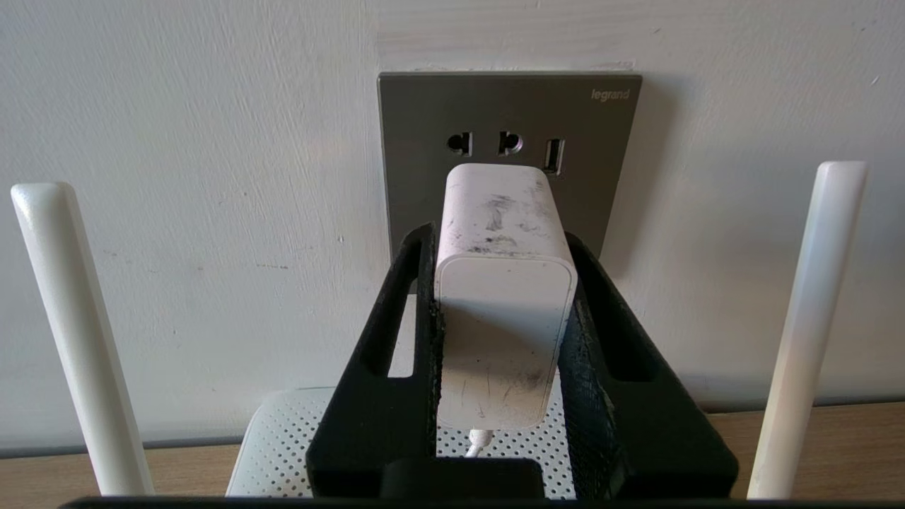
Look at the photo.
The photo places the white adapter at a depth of ninety-four millimetres.
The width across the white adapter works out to twenty-nine millimetres.
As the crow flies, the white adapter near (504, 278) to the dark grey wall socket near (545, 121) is eighty-five millimetres.
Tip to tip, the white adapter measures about seventy millimetres.
